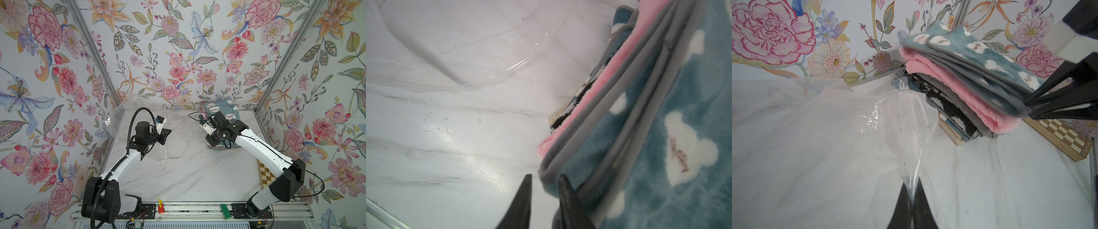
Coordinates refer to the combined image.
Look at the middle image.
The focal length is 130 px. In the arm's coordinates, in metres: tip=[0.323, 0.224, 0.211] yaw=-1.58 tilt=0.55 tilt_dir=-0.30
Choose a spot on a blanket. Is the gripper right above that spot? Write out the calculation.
Blanket: pixel (662, 119)
Spot straight below the gripper: (545, 181)
Offset right in the image ~ 0.095 m
Offset up in the image ~ 0.045 m
Image right, in the arm's axes = (cos(yaw), sin(yaw)) = (cos(-1.58), sin(-1.58)) = (-0.009, -1.000)
Image up, in the arm's axes = (-sin(yaw), cos(yaw)) = (1.000, -0.009)
Move = offset right * image right + offset up * image up = 0.095 * (-0.009, -1.000) + 0.045 * (1.000, -0.009) = (0.044, -0.095) m
Goal = tip + move = (0.323, 0.224) + (0.044, -0.095) = (0.367, 0.129) m
Length of the move = sqrt(0.044**2 + (-0.095)**2) = 0.105 m
Lined up (within 0.02 m)? 0.105 >= 0.02, so no
